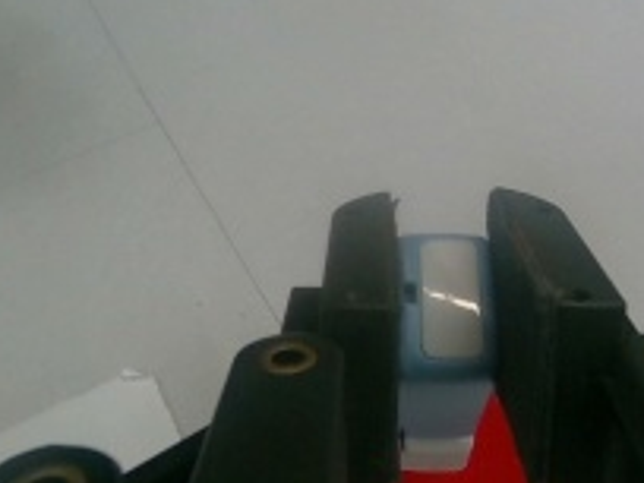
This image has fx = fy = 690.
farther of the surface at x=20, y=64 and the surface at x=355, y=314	surface at x=20, y=64
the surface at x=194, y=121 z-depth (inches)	10
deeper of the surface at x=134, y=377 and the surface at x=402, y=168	surface at x=402, y=168
